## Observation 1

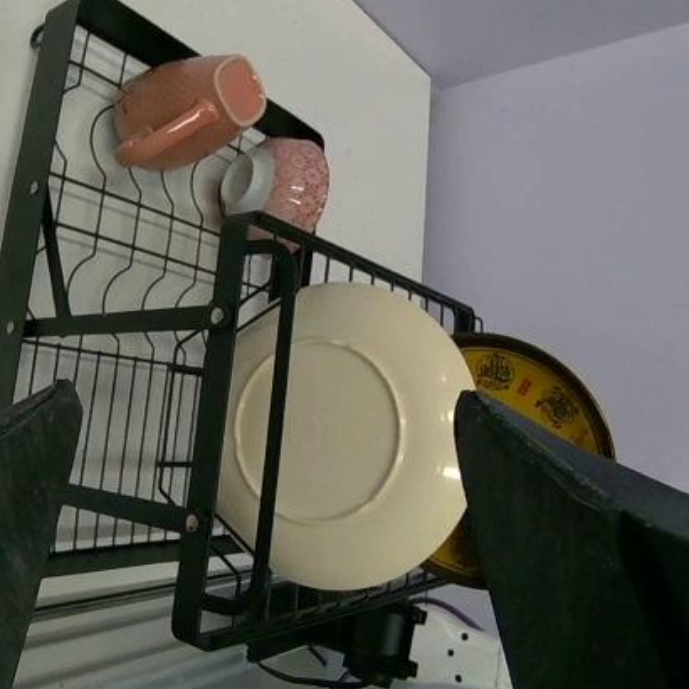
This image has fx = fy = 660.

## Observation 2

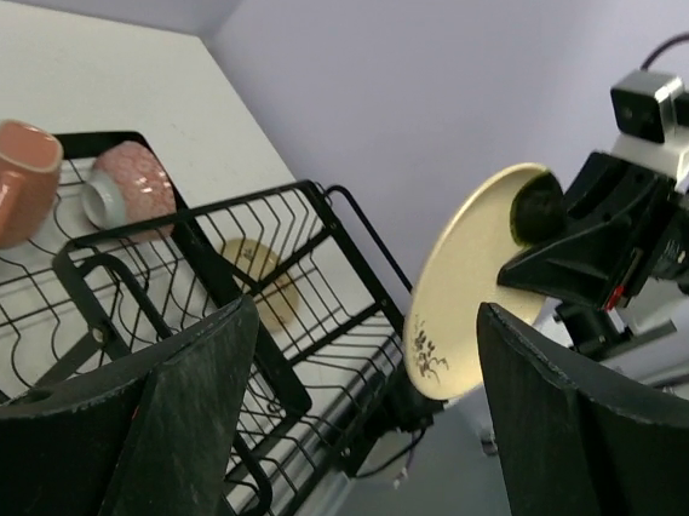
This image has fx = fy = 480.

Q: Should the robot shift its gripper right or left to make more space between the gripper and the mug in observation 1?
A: Right.
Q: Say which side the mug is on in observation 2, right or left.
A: Left.
